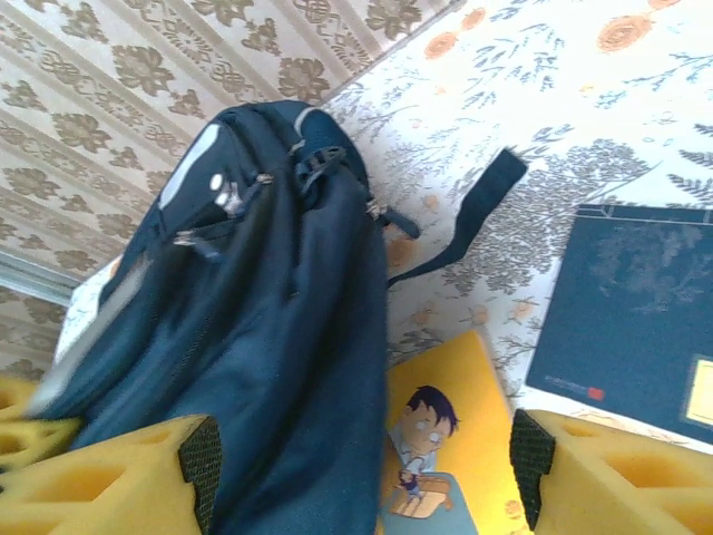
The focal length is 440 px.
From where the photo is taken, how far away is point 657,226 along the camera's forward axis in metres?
0.26

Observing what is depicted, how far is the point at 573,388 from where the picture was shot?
0.812 feet

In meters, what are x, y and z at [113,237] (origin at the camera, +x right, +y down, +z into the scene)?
(-0.440, -0.052, 0.771)

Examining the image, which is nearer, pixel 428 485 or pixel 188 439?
pixel 188 439

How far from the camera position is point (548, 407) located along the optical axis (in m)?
0.26

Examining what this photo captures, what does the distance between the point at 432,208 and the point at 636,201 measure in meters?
0.15

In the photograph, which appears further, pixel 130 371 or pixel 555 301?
pixel 555 301

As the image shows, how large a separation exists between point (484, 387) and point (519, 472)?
188 millimetres

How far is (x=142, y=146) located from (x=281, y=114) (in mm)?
336

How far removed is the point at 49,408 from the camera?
0.598ft

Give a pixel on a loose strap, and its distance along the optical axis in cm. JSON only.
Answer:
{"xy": [469, 217], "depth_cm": 34.8}

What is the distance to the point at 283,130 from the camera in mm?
381

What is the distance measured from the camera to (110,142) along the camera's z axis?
0.61m

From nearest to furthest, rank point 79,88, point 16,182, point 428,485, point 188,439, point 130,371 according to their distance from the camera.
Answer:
point 188,439 < point 130,371 < point 428,485 < point 79,88 < point 16,182

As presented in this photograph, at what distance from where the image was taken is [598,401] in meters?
0.24

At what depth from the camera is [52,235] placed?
2.454 ft

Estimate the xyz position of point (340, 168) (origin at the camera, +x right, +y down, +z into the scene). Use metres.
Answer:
(-0.012, -0.060, 0.266)

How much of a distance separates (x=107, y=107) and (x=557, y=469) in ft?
2.16

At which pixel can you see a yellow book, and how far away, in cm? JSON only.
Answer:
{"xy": [446, 445], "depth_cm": 26.9}
